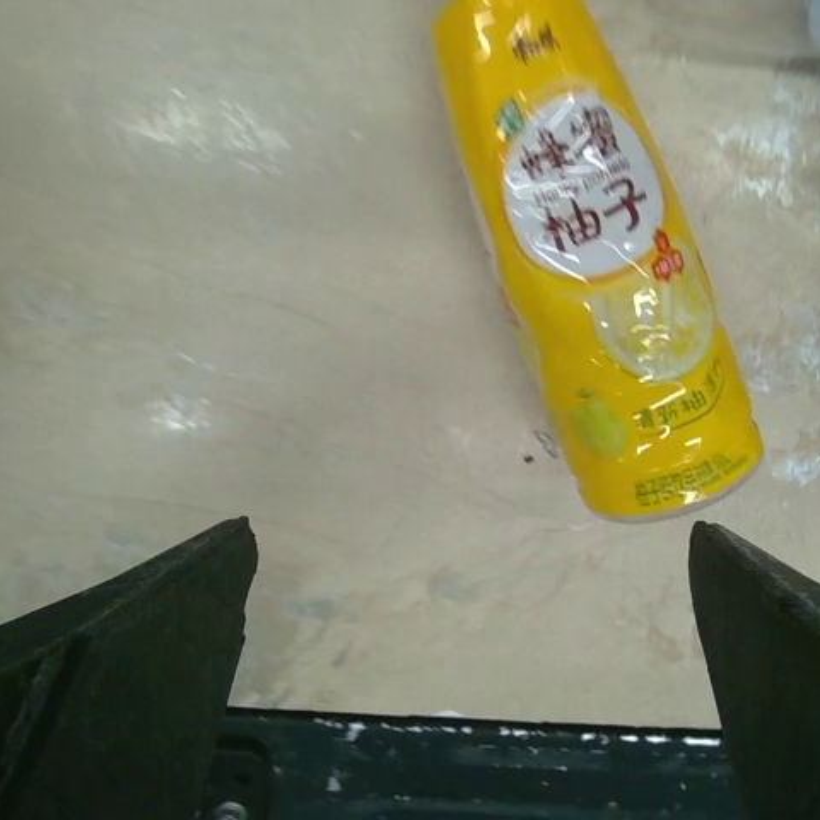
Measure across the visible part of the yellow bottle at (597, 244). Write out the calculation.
Physical span ≈ 6.0 cm
Endpoints: (501, 281), (682, 213)
Span in the image = sqrt((682 - 501)^2 + (281 - 213)^2) = 193 px
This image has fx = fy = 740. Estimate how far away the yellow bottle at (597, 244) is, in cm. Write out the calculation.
Distance = focal length * physical span / span in the image = 740 * 6.0 / 193 = 23.0 cm
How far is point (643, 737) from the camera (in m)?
0.354
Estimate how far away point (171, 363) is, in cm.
28.1
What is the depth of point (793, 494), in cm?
32.1
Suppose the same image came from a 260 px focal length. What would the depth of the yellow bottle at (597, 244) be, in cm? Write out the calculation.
Distance = focal length * physical span / span in the image = 260 * 6.0 / 193 = 8.1 cm
